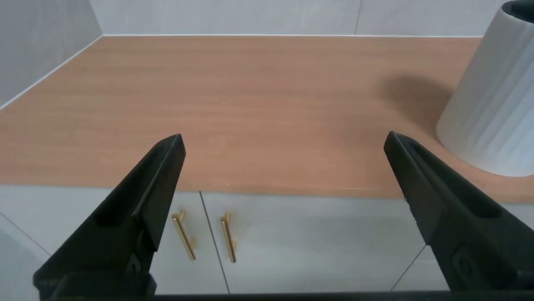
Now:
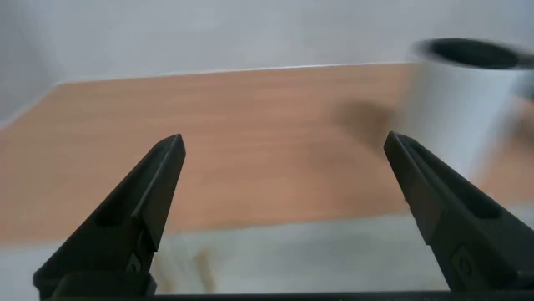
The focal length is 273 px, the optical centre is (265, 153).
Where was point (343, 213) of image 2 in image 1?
[379, 192]
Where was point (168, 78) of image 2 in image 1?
[207, 38]
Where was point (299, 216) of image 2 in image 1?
[331, 189]
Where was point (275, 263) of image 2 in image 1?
[299, 236]
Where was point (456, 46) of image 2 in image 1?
out of view
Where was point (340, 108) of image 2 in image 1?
[387, 81]
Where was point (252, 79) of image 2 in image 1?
[293, 45]
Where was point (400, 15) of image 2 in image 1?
out of view
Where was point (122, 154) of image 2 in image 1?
[156, 109]
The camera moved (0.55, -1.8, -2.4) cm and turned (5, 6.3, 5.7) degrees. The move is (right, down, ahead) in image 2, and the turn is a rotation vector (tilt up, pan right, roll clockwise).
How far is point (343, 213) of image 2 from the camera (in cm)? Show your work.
Match in image 1: (379, 192)
Lens distortion: small
Without the rotation = (379, 192) rotated by (-5, -6.3, -5.7) degrees = (351, 205)
Parallax in x = 351 - 343 = 8 px, too small to triangulate
Depth by eye: about 41.1 cm
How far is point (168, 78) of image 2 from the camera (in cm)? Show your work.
Match in image 1: (207, 38)
Lens distortion: small
Without the rotation = (207, 38) rotated by (-5, -6.3, -5.7) degrees = (167, 70)
Parallax in y = 70 - 78 = -8 px, too small to triangulate
Depth by eye: about 85.7 cm
